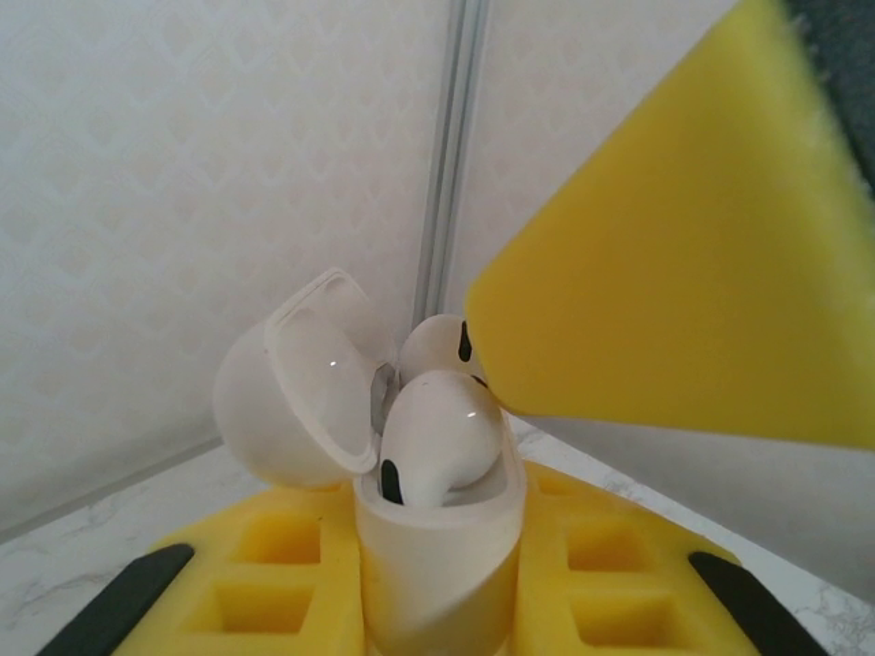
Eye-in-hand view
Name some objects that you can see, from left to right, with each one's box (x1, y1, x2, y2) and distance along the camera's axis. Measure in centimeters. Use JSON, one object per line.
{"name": "white wireless earbud", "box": [379, 370, 503, 507], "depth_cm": 6.2}
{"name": "white wireless earbud", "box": [399, 314, 484, 385], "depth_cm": 9.2}

